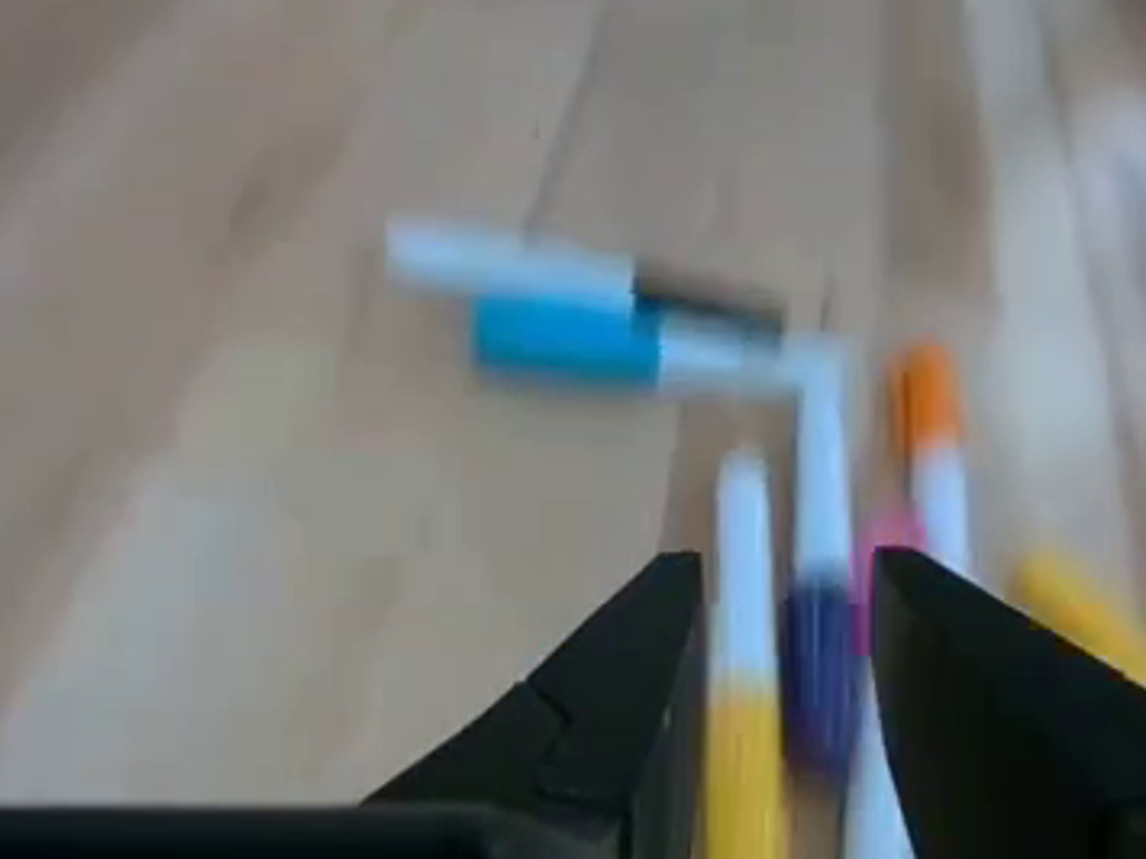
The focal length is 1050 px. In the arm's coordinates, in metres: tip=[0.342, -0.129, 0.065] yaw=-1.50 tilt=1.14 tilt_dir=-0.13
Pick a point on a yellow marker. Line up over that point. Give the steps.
Yellow marker: at (747, 783)
Going straight down, the gripper lands at: (579, 853)
Offset right in the image ~ 0.025 m
Offset up in the image ~ 0.011 m
Image right, in the arm's axes = (cos(yaw), sin(yaw)) = (cos(-1.50), sin(-1.50)) = (0.071, -0.997)
Image up, in the arm's axes = (-sin(yaw), cos(yaw)) = (0.997, 0.071)
Move = offset right * image right + offset up * image up = 0.025 * (0.071, -0.997) + 0.011 * (0.997, 0.071) = (0.013, -0.024) m
Target = tip + move = (0.342, -0.129) + (0.013, -0.024) = (0.355, -0.153) m
Length of the move = sqrt(0.013**2 + (-0.024)**2) = 0.027 m
Lined up before moving (within 0.02 m)? 0.027 >= 0.02, so no
